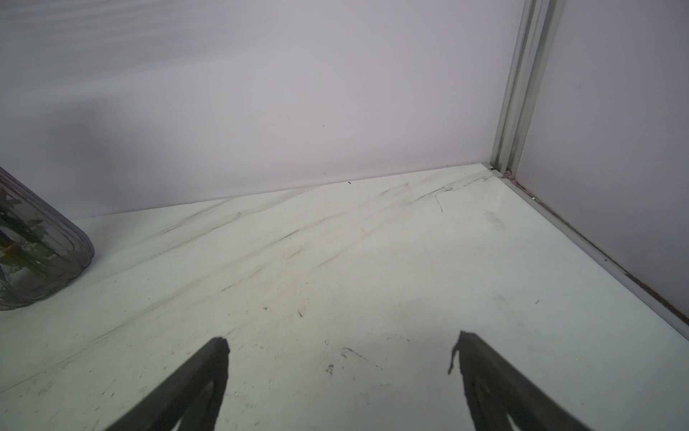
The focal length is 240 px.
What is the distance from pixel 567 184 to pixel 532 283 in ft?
0.600

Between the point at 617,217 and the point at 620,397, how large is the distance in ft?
0.648

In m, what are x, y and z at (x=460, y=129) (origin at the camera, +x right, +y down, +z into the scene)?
(0.204, -0.128, 0.409)

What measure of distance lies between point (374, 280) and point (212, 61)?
35.8 centimetres

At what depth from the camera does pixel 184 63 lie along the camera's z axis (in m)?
0.346

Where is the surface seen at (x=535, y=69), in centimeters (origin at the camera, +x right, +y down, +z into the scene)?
(27.4, -18.5, 33.8)

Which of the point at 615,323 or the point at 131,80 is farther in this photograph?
the point at 131,80

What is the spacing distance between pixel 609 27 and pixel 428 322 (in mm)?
342

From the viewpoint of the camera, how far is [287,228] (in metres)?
0.330

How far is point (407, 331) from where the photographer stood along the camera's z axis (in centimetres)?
20.1

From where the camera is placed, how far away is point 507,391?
69mm

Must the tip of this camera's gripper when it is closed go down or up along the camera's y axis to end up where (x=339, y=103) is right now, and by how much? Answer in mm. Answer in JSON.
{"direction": "up", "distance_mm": 207}

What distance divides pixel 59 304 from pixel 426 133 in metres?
0.526

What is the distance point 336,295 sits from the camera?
0.778 ft

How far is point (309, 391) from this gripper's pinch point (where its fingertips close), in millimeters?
110

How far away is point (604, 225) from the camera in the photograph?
27.6 cm

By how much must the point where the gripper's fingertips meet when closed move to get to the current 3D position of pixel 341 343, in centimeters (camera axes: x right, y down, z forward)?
(0.0, 5.1, 10.4)

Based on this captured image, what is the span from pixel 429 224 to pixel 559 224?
0.147m

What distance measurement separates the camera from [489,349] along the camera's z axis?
8.0cm

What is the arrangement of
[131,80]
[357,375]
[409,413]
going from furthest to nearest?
[131,80] → [357,375] → [409,413]

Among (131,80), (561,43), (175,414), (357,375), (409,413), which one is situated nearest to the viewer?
(175,414)

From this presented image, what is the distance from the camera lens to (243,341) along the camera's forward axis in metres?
0.210

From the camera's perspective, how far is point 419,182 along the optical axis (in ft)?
1.247

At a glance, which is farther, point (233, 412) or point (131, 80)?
point (131, 80)

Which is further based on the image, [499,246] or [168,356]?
[499,246]

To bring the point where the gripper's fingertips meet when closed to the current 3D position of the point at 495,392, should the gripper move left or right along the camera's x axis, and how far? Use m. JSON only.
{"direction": "right", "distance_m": 0.047}

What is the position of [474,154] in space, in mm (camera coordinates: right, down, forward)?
(241, -93, 434)
